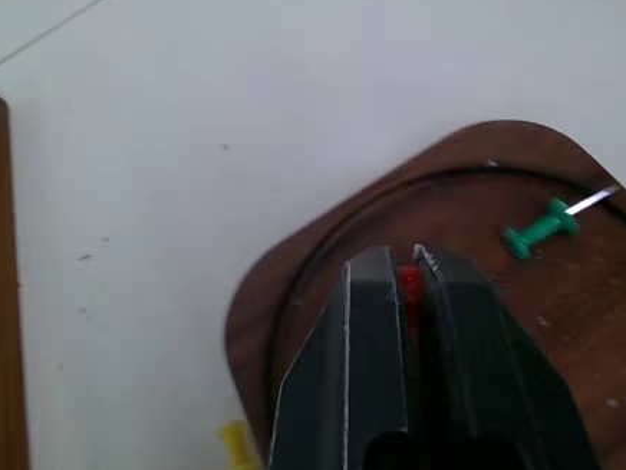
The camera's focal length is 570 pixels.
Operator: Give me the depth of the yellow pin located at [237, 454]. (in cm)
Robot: Around 12.8 centimetres.
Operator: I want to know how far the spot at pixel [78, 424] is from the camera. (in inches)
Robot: It's 6.1 inches away.
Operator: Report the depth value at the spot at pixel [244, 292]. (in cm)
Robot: I'd say 14.9 centimetres.
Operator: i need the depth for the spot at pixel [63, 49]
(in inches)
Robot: That's 10.1 inches.
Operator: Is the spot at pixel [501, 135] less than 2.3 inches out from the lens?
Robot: Nope.
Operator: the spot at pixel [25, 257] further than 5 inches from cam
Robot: Yep.
